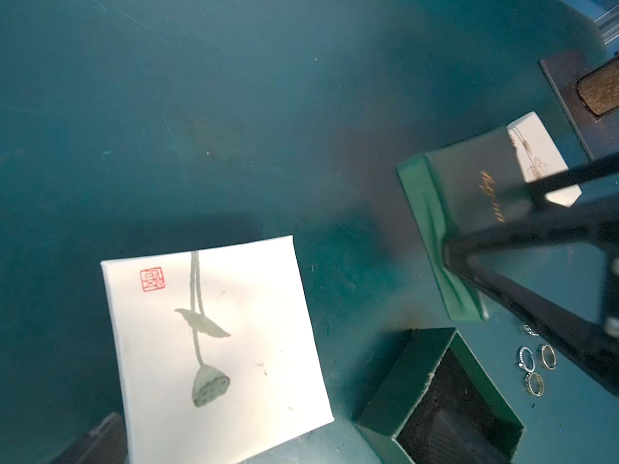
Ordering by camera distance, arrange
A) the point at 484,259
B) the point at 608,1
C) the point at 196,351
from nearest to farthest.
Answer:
1. the point at 196,351
2. the point at 484,259
3. the point at 608,1

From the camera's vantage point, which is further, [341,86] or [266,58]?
[341,86]

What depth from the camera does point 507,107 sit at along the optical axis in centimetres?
36.0

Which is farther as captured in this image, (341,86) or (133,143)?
(341,86)

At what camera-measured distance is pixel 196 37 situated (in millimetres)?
198

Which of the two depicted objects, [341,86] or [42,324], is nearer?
[42,324]

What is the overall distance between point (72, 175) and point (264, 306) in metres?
0.12

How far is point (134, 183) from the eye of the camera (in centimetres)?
15.9

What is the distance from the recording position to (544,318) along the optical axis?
0.410 feet

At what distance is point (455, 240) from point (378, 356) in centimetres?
9.4

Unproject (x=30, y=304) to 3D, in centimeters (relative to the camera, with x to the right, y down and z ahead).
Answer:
(-12.5, 3.0, 12.6)

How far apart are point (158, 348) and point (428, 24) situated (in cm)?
36.4

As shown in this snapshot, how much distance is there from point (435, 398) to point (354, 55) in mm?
247

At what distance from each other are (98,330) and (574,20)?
2.336 ft

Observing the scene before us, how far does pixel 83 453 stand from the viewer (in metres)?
0.07

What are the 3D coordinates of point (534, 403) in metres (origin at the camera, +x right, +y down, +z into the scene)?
(0.181, 0.130, 0.270)

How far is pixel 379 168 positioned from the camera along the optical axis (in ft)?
0.81

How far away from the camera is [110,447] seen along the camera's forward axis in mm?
79

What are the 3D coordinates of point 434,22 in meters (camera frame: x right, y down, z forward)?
(0.125, -0.200, 0.333)

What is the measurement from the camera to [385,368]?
20.8cm

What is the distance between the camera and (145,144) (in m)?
0.17

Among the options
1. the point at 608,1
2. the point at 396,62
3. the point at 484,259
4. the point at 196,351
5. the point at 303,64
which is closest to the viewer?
the point at 196,351

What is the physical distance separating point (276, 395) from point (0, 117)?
0.18m
